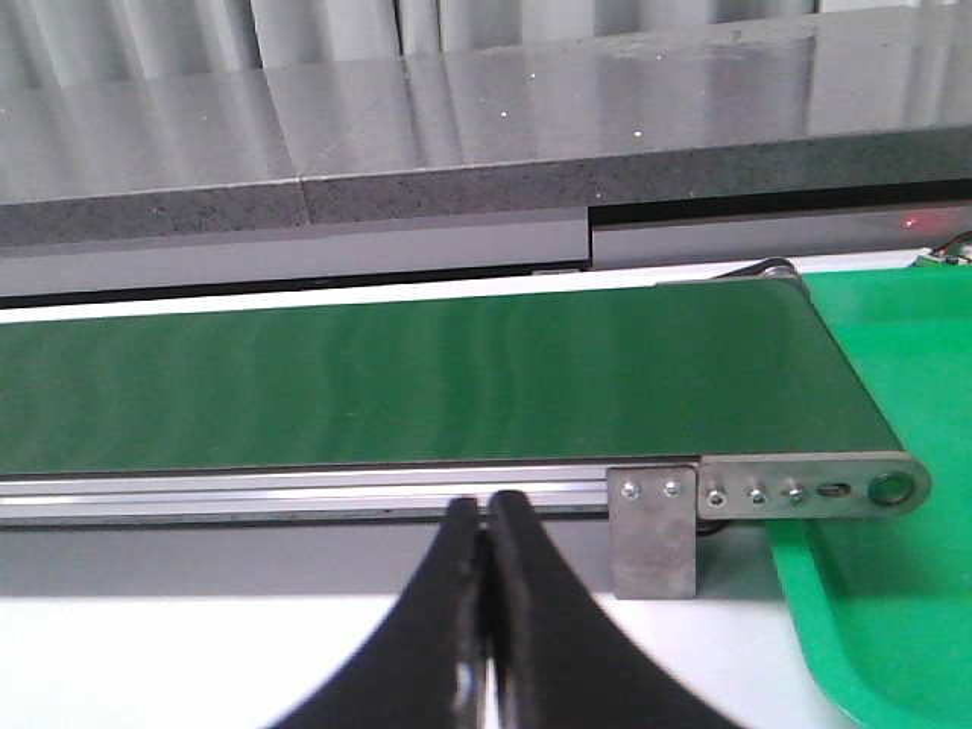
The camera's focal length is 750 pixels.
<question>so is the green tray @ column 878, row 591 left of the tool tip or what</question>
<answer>no</answer>
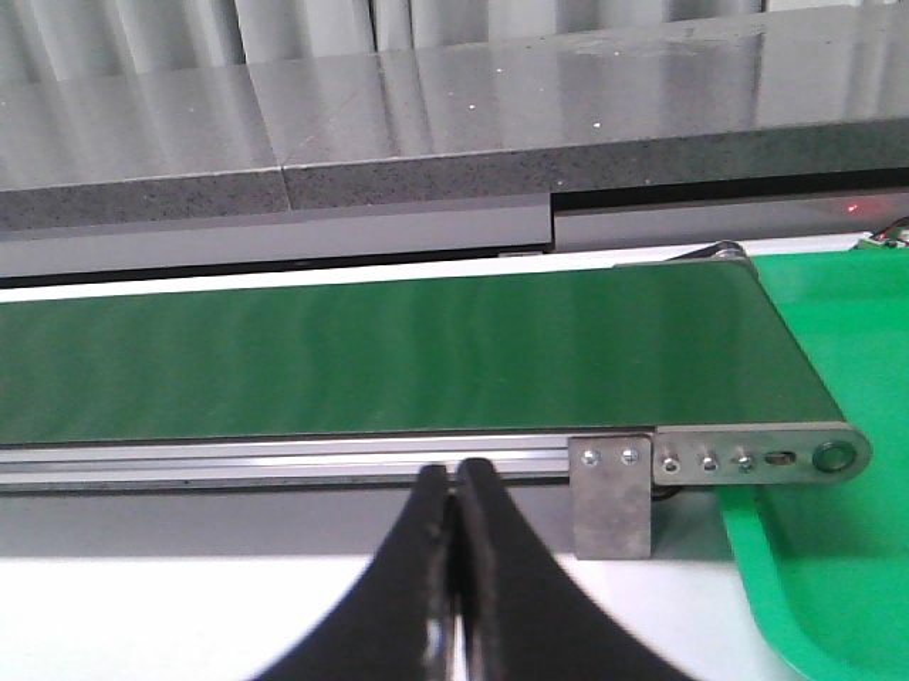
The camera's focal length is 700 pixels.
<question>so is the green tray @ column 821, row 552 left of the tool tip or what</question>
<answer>no</answer>
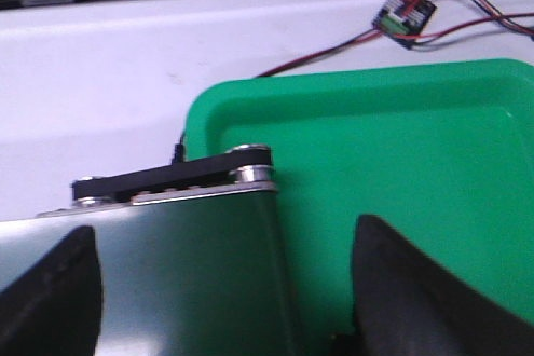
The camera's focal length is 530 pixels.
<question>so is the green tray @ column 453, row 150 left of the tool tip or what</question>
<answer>no</answer>
